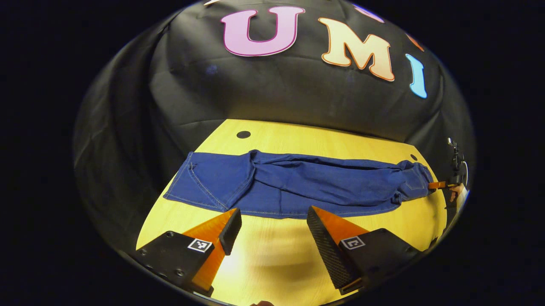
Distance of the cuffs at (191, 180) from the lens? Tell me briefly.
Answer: Roughly 0.320 m from the viewpoint.
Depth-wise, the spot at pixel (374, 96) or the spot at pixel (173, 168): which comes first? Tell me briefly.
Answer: The spot at pixel (374, 96), I think.
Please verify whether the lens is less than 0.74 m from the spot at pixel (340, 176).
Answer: Yes.
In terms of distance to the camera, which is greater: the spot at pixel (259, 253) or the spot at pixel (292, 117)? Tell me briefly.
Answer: Looks like the spot at pixel (292, 117).
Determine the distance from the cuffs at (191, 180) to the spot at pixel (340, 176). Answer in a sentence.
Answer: I'd say 0.389 m.
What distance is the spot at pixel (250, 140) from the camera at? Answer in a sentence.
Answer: The camera is 0.491 m from the spot at pixel (250, 140).
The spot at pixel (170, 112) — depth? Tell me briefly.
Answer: About 0.533 m from the camera.
